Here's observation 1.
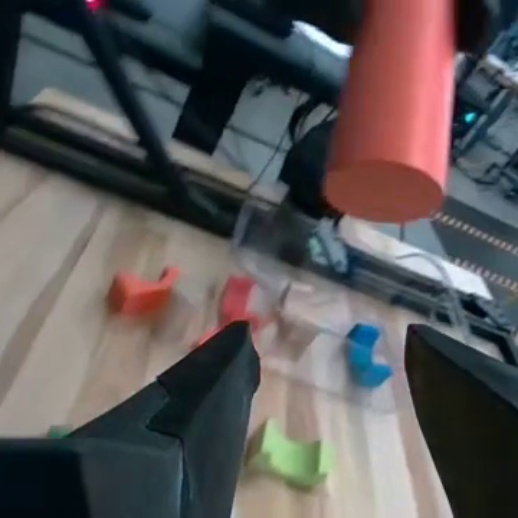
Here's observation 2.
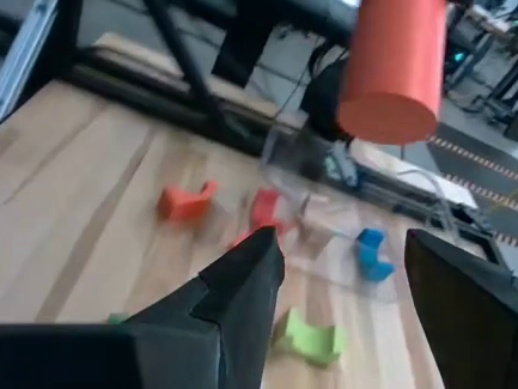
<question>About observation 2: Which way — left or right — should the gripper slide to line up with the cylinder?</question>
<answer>right</answer>
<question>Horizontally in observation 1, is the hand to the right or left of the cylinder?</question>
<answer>left</answer>
